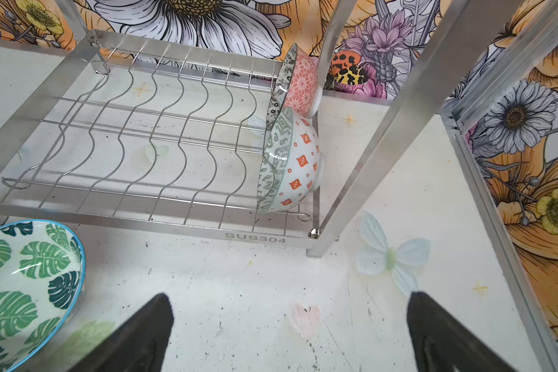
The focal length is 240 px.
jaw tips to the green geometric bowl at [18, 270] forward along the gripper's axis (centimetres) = 12.1
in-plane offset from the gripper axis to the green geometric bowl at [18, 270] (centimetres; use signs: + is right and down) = (-27.8, 11.3)
